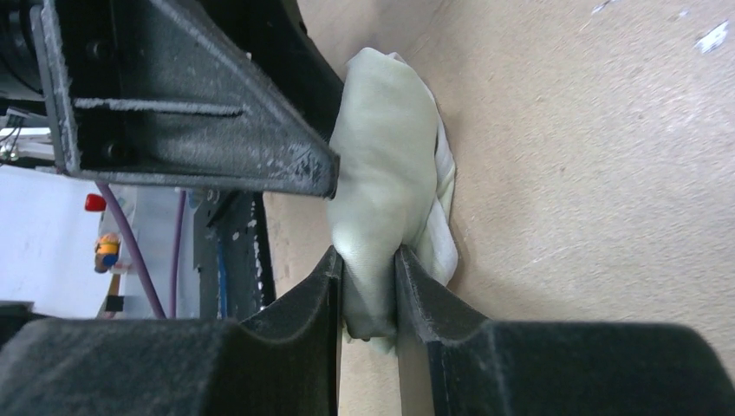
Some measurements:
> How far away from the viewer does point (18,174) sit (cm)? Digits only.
242.2
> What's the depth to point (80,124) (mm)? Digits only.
112
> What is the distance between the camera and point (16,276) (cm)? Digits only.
227.9
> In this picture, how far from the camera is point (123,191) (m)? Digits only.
0.733
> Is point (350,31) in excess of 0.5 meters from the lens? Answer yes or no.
No.
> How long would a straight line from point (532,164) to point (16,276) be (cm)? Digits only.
313.7
